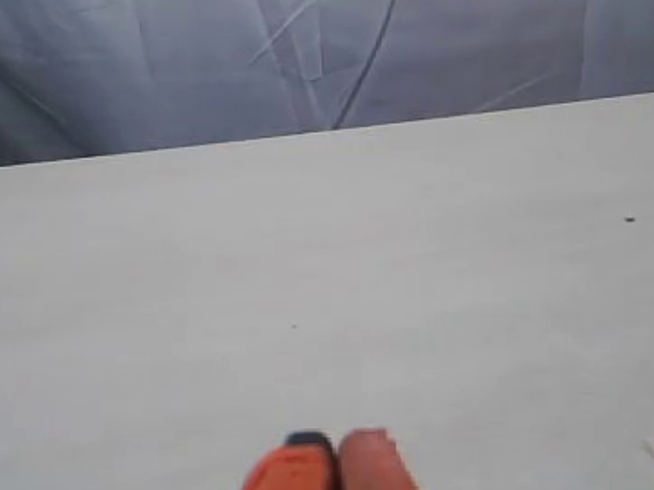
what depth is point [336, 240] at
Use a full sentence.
Point [336, 240] is at a depth of 54 cm.
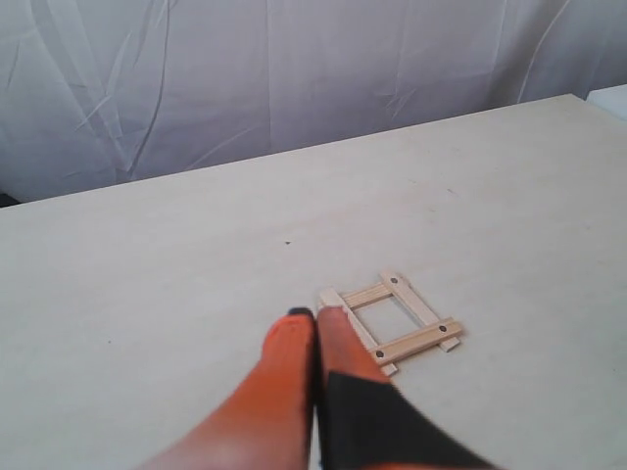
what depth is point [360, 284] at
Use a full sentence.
Point [360, 284] is at a depth of 54 cm.
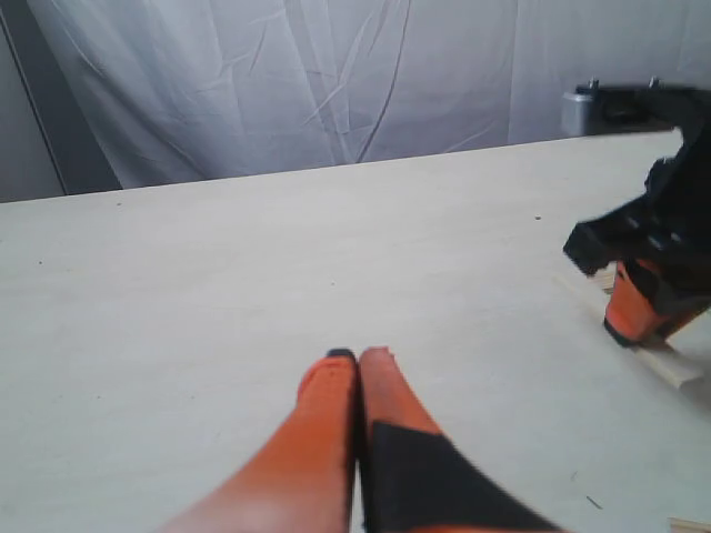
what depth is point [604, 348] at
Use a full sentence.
Point [604, 348] is at a depth of 38 cm.
